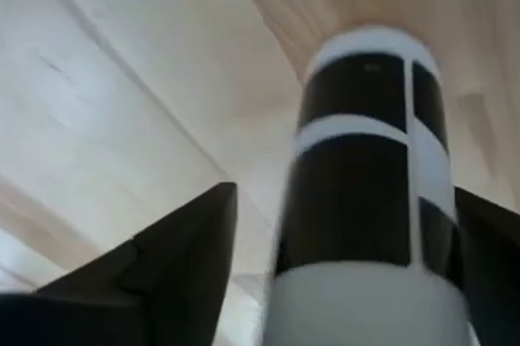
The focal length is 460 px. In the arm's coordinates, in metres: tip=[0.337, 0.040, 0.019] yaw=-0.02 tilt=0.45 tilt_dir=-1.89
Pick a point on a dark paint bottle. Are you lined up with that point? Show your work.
Dark paint bottle: at (370, 194)
Where the gripper would land: (351, 113)
Gap right in the image ≈ 0.004 m
Gap up in the image ≈ 0.029 m, after correcting for the viewing angle (in raw pixels, the point is below the landing spot)
Image right, in the arm's axes = (cos(yaw), sin(yaw)) = (cos(-0.02), sin(-0.02)) = (1.000, -0.020)
Image up, in the arm's axes = (-sin(yaw), cos(yaw)) = (0.020, 1.000)
Move = gap right × image right + gap up × image up = 0.004 × (1.000, -0.020) + 0.029 × (0.020, 1.000) = (0.005, 0.029) m
New position = tip + move = (0.337, 0.040) + (0.005, 0.029) = (0.342, 0.069) m
Length of the move = √(0.005² + 0.029²) = 0.029 m
Lined up (within 0.02 m)? 0.029 ≥ 0.02, so no
